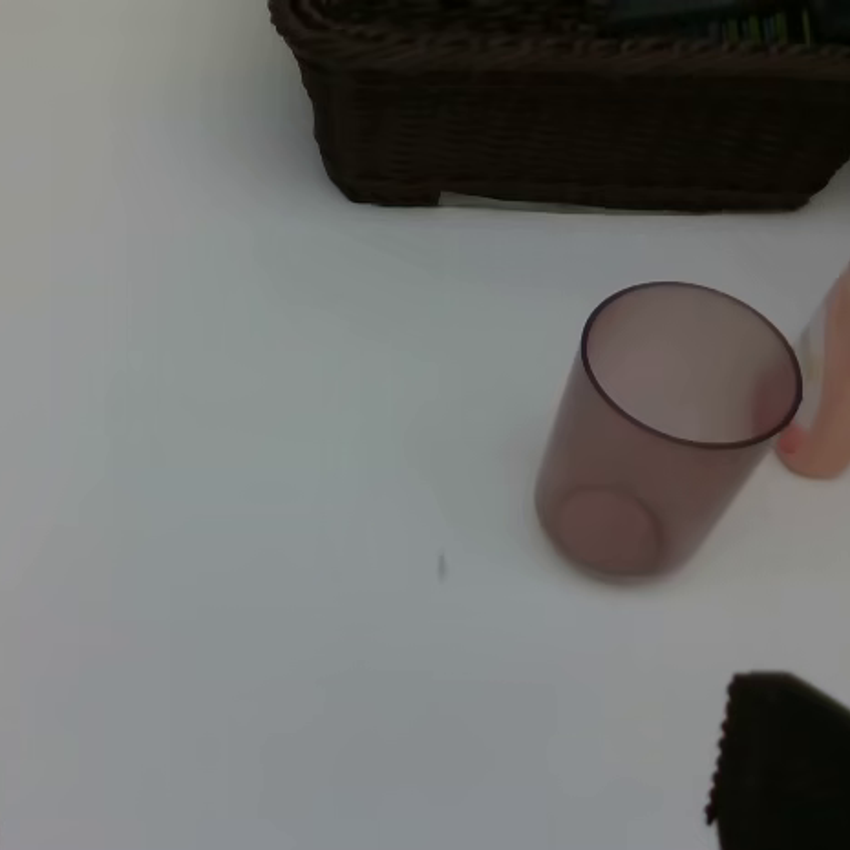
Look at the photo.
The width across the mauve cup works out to 6.8 centimeters.
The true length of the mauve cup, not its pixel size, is 11.4 centimeters.
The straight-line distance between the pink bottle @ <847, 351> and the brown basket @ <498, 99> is 17.8 centimeters.
